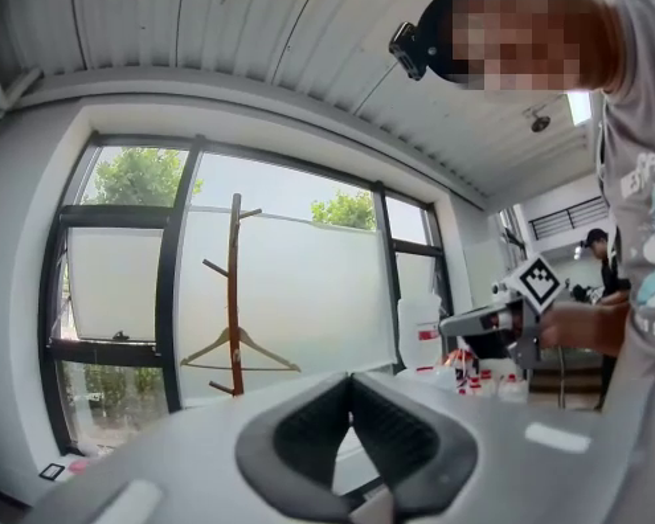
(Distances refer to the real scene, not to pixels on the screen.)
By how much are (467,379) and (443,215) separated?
6.179 ft

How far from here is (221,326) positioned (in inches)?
45.71

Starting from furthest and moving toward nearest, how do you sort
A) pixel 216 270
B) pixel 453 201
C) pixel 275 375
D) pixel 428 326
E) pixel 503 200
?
pixel 503 200 → pixel 453 201 → pixel 275 375 → pixel 428 326 → pixel 216 270

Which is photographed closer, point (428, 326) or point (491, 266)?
point (428, 326)

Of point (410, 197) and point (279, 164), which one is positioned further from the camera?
point (410, 197)

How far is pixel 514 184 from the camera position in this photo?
2209 millimetres

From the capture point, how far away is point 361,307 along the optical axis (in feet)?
5.35

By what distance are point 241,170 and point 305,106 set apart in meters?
0.69

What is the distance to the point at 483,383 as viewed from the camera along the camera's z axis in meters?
1.34

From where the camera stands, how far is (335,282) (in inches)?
62.32

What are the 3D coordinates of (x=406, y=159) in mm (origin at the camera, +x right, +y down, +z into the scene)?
(768, -1029, 1785)

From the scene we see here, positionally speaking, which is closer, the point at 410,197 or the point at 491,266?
the point at 491,266

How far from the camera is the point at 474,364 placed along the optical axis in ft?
5.48

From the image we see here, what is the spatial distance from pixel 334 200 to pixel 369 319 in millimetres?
1113

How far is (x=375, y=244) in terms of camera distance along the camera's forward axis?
186.0 cm

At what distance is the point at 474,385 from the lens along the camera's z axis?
1.35 meters

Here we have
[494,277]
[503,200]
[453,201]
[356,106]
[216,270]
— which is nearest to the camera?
[216,270]

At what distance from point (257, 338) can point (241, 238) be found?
68.5cm

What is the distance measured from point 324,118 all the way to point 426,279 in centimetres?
187.6

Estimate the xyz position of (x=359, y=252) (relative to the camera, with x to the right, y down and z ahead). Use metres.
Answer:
(0.281, -0.090, 1.756)

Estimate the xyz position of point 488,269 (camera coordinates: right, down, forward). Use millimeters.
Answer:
(1658, 54, 1697)

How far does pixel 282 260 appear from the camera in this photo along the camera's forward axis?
1444 mm

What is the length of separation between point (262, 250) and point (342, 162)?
41.60 inches
